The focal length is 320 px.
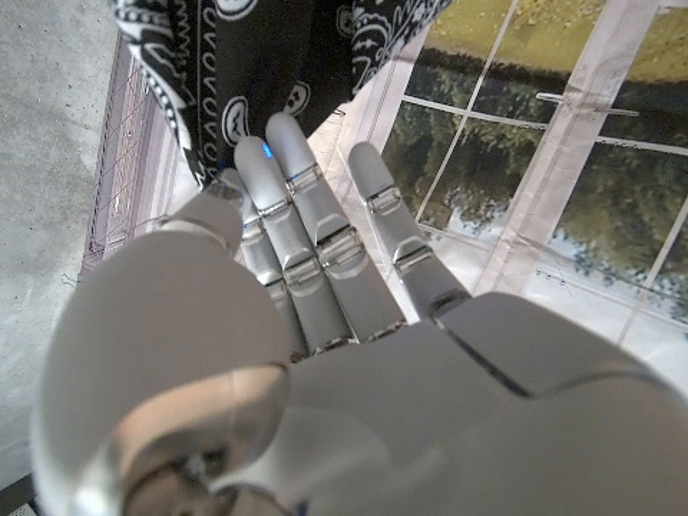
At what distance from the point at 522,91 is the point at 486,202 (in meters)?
0.12

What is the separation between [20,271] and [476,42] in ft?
3.16

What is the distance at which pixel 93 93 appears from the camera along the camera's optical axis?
0.64m

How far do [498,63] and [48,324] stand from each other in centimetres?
108.6

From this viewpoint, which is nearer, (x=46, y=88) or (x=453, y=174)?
(x=453, y=174)

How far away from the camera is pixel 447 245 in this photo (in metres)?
0.36

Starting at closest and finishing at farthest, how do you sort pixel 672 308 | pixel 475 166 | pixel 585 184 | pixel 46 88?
pixel 672 308 → pixel 585 184 → pixel 475 166 → pixel 46 88

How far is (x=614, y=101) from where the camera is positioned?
0.35 meters

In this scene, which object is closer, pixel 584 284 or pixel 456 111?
pixel 584 284

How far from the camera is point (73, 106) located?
60.8cm

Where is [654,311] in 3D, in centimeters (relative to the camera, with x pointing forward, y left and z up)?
(30.8, -25.0, -4.1)

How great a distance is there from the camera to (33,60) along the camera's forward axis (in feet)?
1.70

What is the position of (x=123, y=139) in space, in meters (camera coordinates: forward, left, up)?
(0.567, 0.431, 0.213)

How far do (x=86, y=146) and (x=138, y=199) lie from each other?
24.7 cm

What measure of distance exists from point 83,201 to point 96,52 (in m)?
0.31

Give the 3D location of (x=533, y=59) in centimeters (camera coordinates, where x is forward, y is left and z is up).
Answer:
(37.7, -19.4, 19.1)

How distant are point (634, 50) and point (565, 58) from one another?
52 millimetres

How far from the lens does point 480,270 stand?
34.5cm

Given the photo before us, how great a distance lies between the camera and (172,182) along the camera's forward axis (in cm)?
55.9

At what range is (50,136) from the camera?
58.8cm

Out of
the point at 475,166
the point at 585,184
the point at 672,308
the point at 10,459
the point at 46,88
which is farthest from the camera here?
the point at 10,459

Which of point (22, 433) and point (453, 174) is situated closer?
point (453, 174)

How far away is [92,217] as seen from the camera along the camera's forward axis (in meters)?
0.61
